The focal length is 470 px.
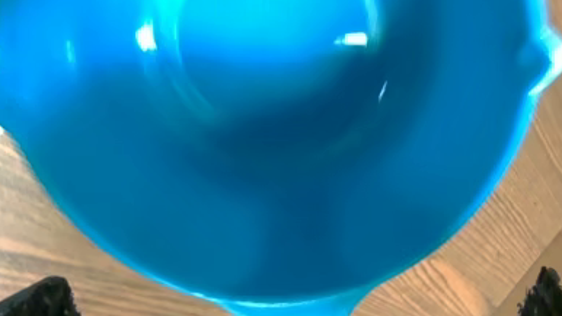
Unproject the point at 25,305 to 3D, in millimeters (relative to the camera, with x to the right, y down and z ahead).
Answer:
(-43, 25, 84)

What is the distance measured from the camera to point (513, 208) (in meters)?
0.636

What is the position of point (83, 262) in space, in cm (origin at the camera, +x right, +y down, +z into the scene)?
(-14.4, 7.7, 35.8)

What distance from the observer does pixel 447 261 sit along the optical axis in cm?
61.0

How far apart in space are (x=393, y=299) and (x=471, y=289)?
163 millimetres

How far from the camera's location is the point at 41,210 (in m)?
0.325

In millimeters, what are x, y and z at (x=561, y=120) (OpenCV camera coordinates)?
(370, -50, 598)

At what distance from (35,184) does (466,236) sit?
50.1cm

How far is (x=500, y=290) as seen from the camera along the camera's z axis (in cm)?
72.8

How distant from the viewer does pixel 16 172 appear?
30.6cm

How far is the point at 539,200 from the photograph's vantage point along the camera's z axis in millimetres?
662

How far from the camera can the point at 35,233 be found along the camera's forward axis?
0.330m

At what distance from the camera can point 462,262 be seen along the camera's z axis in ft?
2.071

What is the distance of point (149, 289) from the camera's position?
398 mm
